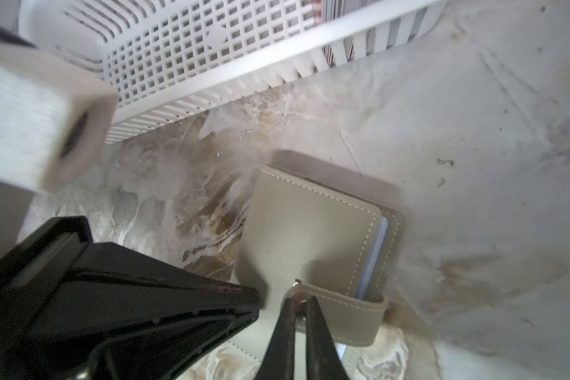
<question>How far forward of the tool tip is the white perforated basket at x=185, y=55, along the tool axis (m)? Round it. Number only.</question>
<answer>0.11</answer>
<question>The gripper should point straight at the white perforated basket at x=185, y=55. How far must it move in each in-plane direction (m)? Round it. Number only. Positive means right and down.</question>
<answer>[-0.08, -0.10]</answer>
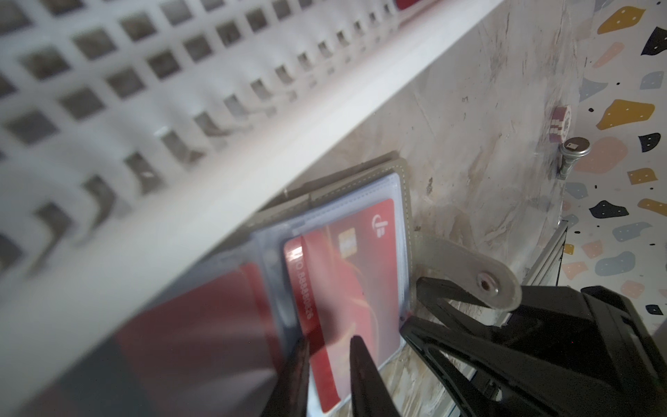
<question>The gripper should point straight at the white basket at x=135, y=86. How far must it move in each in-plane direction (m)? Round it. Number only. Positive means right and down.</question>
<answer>[-0.05, -0.09]</answer>
